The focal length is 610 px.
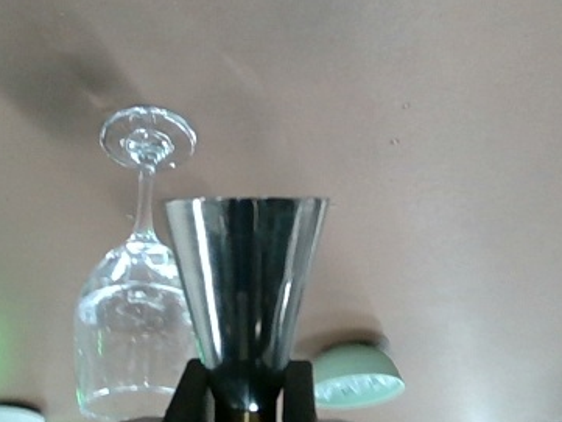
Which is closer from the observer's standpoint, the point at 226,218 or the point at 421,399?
the point at 226,218

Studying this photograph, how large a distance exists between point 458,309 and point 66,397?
22.91 inches

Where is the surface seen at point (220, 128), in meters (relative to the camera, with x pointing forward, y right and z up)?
(0.442, -0.044, 0.061)

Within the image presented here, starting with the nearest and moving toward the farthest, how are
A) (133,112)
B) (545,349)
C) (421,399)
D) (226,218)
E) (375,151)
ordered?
1. (226,218)
2. (133,112)
3. (375,151)
4. (545,349)
5. (421,399)

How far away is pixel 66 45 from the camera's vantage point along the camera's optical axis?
36.7 centimetres

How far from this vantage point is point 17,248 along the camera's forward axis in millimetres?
552

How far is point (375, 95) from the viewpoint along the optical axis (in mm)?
428

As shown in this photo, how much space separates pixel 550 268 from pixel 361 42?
43.3cm

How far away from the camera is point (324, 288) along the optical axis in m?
0.678

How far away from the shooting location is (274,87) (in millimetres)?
413

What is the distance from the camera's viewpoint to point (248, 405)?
0.443ft

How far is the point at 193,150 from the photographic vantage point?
0.458 metres

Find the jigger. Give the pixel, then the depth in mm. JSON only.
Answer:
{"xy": [248, 276], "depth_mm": 127}

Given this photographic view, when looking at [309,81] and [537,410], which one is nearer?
[309,81]

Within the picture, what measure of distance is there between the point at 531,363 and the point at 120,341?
81.4 cm

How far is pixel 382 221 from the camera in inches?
22.48

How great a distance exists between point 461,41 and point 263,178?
190 mm

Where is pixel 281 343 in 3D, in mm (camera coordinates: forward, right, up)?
(136, 0, -29)

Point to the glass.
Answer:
(139, 309)
